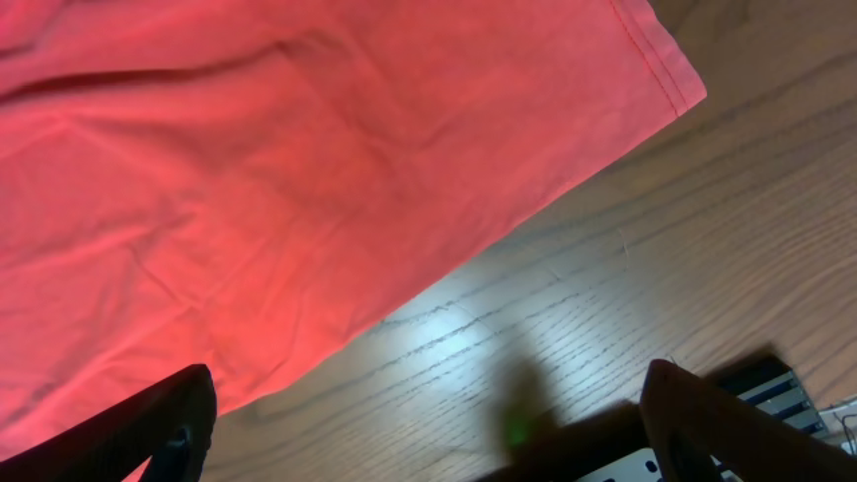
### Is the fingertip distance to the red cloth @ (272,153) shorter than 300 mm?
Yes.

